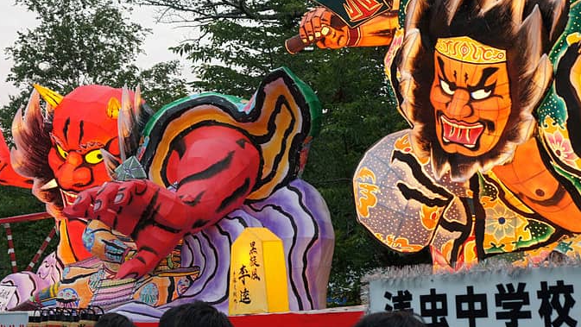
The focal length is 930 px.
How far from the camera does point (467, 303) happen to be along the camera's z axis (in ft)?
11.8

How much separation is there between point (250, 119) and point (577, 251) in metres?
3.13

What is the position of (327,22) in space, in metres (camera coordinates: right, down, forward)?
(0.28, -1.08, 7.08)

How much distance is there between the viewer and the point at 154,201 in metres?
7.30

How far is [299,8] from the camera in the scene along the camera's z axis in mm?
11912

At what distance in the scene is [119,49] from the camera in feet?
60.9

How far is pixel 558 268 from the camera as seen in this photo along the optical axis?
11.1 ft

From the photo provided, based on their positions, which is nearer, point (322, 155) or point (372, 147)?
point (372, 147)

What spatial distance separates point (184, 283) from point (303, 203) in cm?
123

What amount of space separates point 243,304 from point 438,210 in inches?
59.9

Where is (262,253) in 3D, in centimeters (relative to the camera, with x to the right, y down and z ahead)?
(-20, 64, 660)

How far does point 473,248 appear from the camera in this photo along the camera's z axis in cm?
618

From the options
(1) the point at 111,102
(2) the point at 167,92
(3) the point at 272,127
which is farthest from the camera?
(2) the point at 167,92

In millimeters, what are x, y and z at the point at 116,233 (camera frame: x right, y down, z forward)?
(-1538, 620, 8197)

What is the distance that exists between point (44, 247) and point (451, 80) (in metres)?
6.13

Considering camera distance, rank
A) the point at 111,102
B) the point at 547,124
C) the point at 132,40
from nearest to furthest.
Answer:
the point at 547,124 < the point at 111,102 < the point at 132,40

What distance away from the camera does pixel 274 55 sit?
39.2ft

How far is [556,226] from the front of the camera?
5.87 metres

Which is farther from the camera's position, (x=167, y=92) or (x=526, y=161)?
(x=167, y=92)

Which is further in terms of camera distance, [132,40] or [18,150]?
[132,40]

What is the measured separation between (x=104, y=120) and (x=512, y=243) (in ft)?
15.4

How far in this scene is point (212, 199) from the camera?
7530 mm

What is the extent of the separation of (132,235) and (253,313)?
6.16 feet
